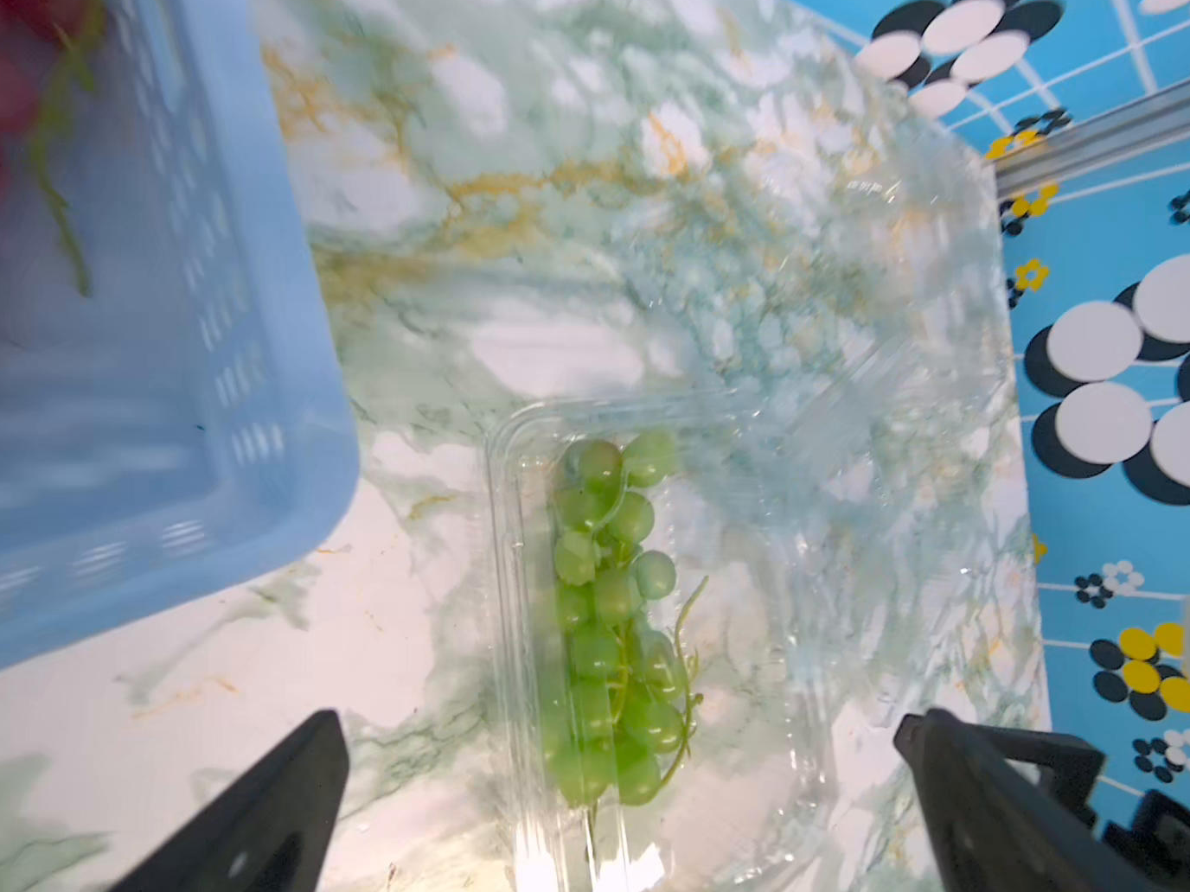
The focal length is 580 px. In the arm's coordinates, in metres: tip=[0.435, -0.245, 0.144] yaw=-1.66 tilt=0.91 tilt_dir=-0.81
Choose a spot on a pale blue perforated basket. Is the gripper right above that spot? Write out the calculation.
Pale blue perforated basket: pixel (133, 459)
Where the gripper would land: (365, 630)
Offset right in the picture ≈ -0.065 m
Offset up in the picture ≈ 0.049 m
Picture right, in the arm's axes = (cos(yaw), sin(yaw)) = (cos(-1.66), sin(-1.66)) = (-0.089, -0.996)
Picture up, in the arm's axes = (-sin(yaw), cos(yaw)) = (0.996, -0.089)
Move = offset right * picture right + offset up * picture up = -0.065 * (-0.089, -0.996) + 0.049 * (0.996, -0.089) = (0.055, 0.060) m
Goal = tip + move = (0.435, -0.245) + (0.055, 0.060) = (0.490, -0.185) m
Length of the move = sqrt(0.055^2 + 0.060^2) = 0.081 m
Lined up (within 0.02 m)? 0.081 >= 0.02, so no
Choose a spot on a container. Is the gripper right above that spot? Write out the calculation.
Container: pixel (652, 881)
Where the gripper would land: (365, 630)
Offset right in the picture ≈ 0.129 m
Offset up in the picture ≈ -0.114 m
Picture right, in the arm's axes = (cos(yaw), sin(yaw)) = (cos(-1.66), sin(-1.66)) = (-0.089, -0.996)
Picture up, in the arm's axes = (-sin(yaw), cos(yaw)) = (0.996, -0.089)
Move = offset right * picture right + offset up * picture up = 0.129 * (-0.089, -0.996) + (-0.114) * (0.996, -0.089) = (-0.125, -0.118) m
Goal = tip + move = (0.435, -0.245) + (-0.125, -0.118) = (0.310, -0.363) m
Length of the move = sqrt((-0.125)^2 + (-0.118)^2) = 0.172 m
Lined up (within 0.02 m)? 0.172 >= 0.02, so no
